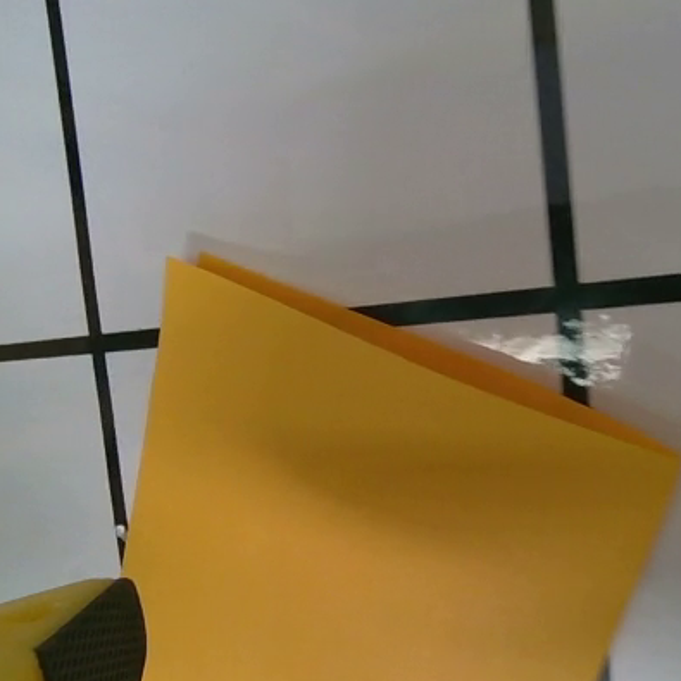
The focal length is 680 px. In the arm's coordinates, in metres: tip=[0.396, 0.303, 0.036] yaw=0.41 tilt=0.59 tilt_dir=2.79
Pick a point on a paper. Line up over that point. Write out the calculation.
Paper: pixel (390, 545)
Spot straight below the gripper: (472, 559)
Error right in the image ≈ -0.015 m
Error up in the image ≈ 0.000 m
Image right, in the arm's axes = (cos(yaw), sin(yaw)) = (cos(0.41), sin(0.41)) = (0.917, 0.399)
Image up, in the arm's axes = (-sin(yaw), cos(yaw)) = (-0.399, 0.917)
Move = error right × image right + error up × image up = -0.015 × (0.917, 0.399) + 0.000 × (-0.399, 0.917) = (-0.014, -0.006) m
Target = tip + move = (0.396, 0.303) + (-0.014, -0.006) = (0.382, 0.297) m
Distance to move = √((-0.014)² + (-0.006)²) = 0.015 m
Lined up already (within 0.02 m)? 0.015 < 0.02, so yes
